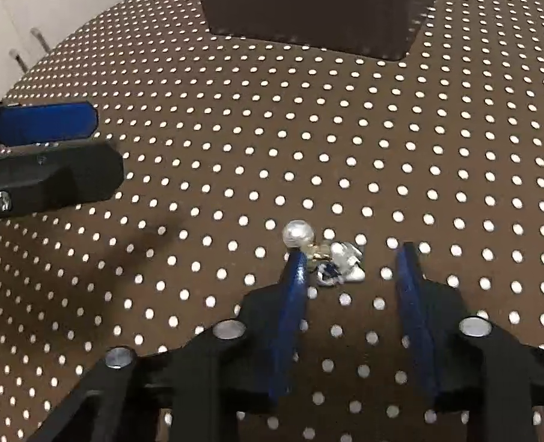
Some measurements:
From the viewpoint of this photo, the spot at <495, 341> is 0.065 m away.
The scene depth at the spot at <342, 47> is 0.195 m.
Looking at the spot at <132, 137> and the spot at <172, 206>, the one further back is the spot at <132, 137>.
The scene depth at the spot at <75, 210> is 0.180 m.
